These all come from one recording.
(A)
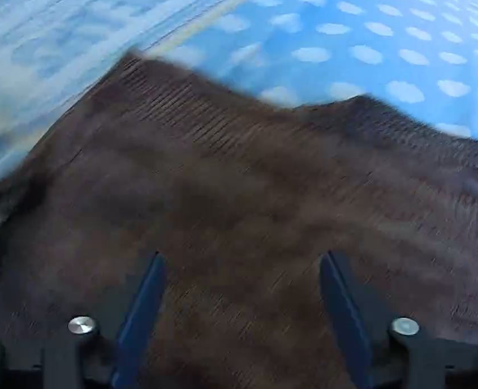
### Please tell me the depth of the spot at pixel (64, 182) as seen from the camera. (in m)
0.162 metres

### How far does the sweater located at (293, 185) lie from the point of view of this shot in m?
0.178 metres

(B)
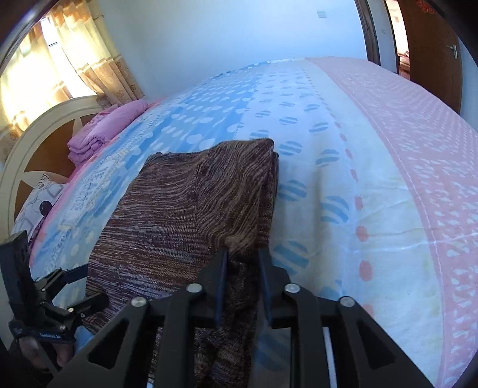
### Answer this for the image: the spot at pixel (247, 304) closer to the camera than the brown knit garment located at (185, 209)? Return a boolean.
True

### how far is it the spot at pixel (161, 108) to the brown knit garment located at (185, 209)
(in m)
0.869 metres

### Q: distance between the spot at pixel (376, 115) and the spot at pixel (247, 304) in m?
0.334 metres

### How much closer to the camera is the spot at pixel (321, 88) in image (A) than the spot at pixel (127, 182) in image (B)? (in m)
0.092 metres

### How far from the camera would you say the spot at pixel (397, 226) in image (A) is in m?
0.158 metres

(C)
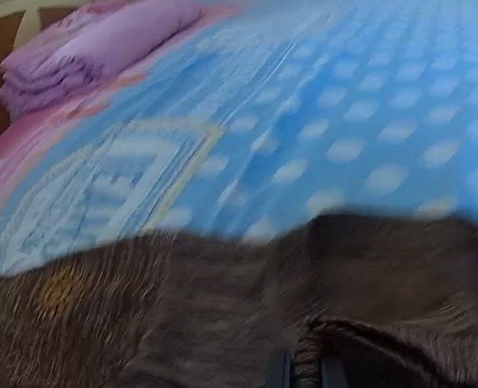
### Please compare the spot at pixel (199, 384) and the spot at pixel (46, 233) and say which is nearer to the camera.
The spot at pixel (199, 384)

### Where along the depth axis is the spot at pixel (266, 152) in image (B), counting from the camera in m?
0.176 metres

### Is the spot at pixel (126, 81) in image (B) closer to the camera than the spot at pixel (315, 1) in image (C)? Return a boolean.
False

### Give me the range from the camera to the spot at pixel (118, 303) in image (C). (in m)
0.275 metres

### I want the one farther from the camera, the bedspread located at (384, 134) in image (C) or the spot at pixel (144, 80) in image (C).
The spot at pixel (144, 80) in image (C)

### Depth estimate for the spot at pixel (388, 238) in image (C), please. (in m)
0.245 metres

